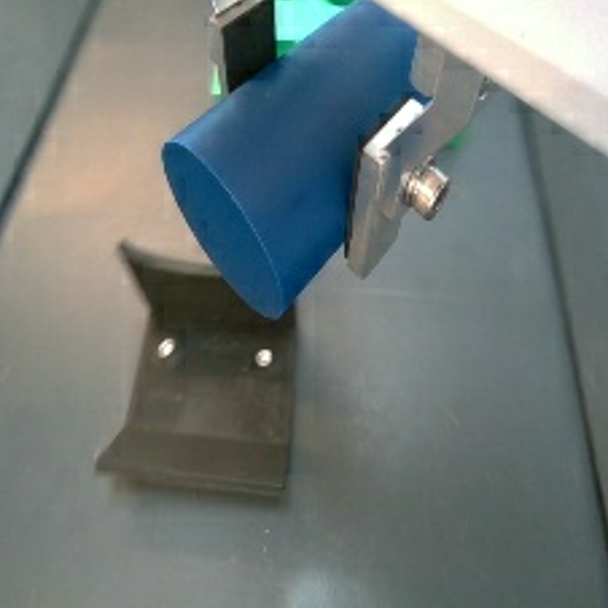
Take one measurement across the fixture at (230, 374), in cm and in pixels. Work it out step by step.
Real size ≈ 11.7 cm
Edge pixels: (138, 364), (290, 381)
Size in the image = √((290 - 138)² + (381 - 364)²) = 153 px
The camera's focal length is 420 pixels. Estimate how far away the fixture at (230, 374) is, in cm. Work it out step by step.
Depth = focal length · real size / size in the image = 420 · 11.7 / 153 = 32.1 cm
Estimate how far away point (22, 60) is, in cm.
44.2
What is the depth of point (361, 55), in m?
0.133
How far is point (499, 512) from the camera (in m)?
0.274
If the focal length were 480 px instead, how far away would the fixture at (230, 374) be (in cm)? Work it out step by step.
Depth = focal length · real size / size in the image = 480 · 11.7 / 153 = 36.7 cm
